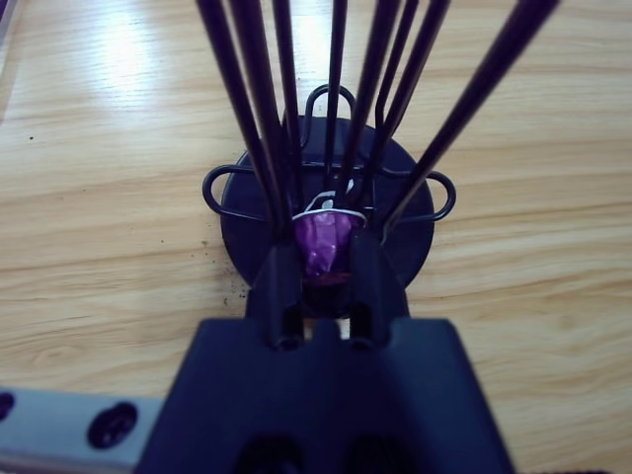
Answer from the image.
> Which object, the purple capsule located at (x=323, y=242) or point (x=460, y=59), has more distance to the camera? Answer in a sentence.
Depth comparison of the purple capsule located at (x=323, y=242) and point (x=460, y=59): the farther is point (x=460, y=59).
